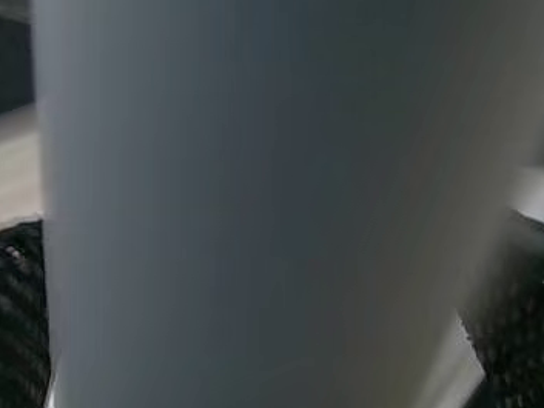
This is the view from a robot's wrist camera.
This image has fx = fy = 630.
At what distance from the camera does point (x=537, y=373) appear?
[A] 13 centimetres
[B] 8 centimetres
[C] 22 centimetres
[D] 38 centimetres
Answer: B
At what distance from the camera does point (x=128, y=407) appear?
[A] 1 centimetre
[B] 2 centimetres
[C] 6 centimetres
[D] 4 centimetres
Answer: C
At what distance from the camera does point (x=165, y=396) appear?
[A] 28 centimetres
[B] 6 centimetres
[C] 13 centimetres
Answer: B
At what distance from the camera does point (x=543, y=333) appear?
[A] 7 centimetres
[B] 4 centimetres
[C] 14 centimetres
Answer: A
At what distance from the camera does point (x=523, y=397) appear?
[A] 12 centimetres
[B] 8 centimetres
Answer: B
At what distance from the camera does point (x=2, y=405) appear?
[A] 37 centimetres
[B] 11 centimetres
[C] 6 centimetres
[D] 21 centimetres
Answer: C
